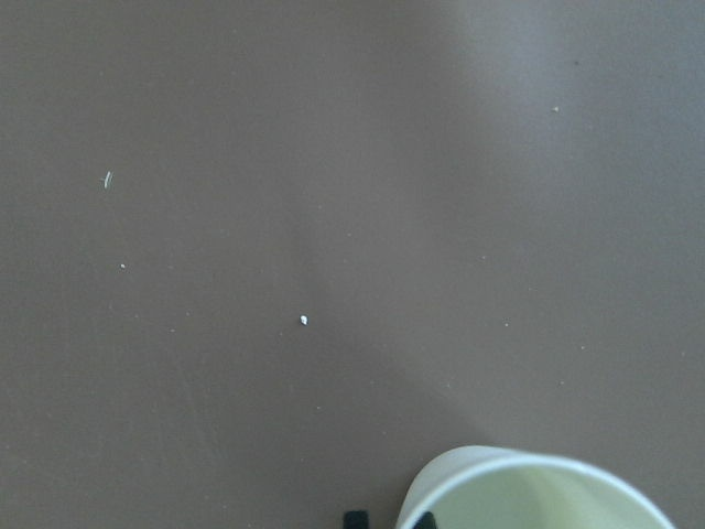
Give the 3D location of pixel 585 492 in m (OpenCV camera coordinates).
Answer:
(0.092, 0.089, 0.203)

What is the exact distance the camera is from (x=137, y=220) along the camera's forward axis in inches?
8.39

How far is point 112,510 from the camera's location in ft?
0.654

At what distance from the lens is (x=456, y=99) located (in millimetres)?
221

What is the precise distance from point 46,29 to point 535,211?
0.226 metres

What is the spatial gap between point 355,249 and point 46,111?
0.144 metres

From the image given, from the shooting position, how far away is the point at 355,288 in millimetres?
211

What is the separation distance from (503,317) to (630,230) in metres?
0.066

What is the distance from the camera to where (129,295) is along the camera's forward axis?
20.9cm

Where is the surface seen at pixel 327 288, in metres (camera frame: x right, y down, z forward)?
(-0.010, 0.008, 0.211)

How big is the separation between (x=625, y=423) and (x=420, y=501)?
3.47 inches

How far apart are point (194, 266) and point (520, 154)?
0.145 meters

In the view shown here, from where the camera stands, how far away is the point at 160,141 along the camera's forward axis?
0.217 meters

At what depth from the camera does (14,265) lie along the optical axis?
0.690ft

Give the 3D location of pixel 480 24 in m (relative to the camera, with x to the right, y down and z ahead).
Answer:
(0.056, -0.107, 0.225)

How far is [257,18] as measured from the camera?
0.224m

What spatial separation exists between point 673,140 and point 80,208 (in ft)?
0.831

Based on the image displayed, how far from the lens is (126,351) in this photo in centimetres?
20.7
